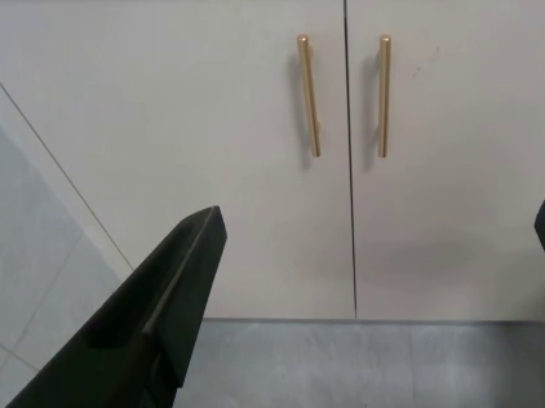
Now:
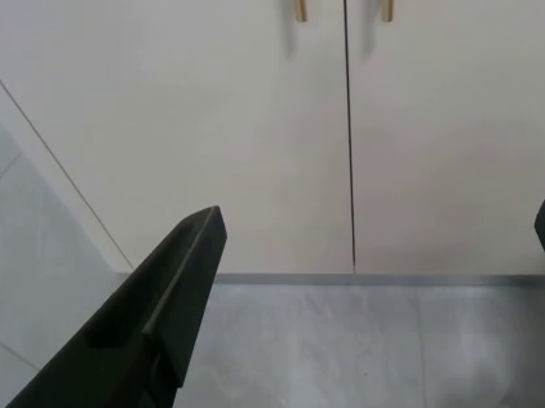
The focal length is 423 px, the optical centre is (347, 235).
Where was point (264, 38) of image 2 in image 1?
[286, 159]
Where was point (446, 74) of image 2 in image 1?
[431, 183]
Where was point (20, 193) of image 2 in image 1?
[79, 265]
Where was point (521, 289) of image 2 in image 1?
[501, 330]
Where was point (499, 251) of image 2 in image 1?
[480, 302]
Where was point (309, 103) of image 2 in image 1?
[320, 201]
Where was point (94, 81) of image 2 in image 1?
[147, 185]
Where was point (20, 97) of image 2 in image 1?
[84, 195]
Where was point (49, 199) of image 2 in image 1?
[100, 266]
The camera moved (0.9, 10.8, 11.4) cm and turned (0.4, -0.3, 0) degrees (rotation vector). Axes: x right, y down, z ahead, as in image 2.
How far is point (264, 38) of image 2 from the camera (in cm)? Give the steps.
Match in image 1: (286, 159)
Lens distortion: small
With the camera's turn undone = (286, 159) rotated by (-0.4, 0.3, 0) degrees = (288, 162)
Shift in y = 162 - 38 = 124 px
Pixels from centre = 162 - 235 = -73 px
Depth = (focal length * move down - pixels from centre * move ahead) / shift = (423 * 10.8 - (-73) * 11.4) / 124 = (4568.4 - (-832.2)) / 124 = 5400.6 / 124 = 43.6 cm
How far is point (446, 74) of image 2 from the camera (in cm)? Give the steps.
Match in image 1: (431, 183)
Lens distortion: small
With the camera's turn undone = (431, 183) rotated by (-0.4, 0.3, 0) degrees = (433, 186)
Shift in y = 186 - 74 = 112 px
Pixels from centre = 186 - 235 = -49 px
Depth = (focal length * move down - pixels from centre * move ahead) / shift = (423 * 10.8 - (-49) * 11.4) / 112 = (4568.4 - (-558.6)) / 112 = 5127 / 112 = 45.8 cm
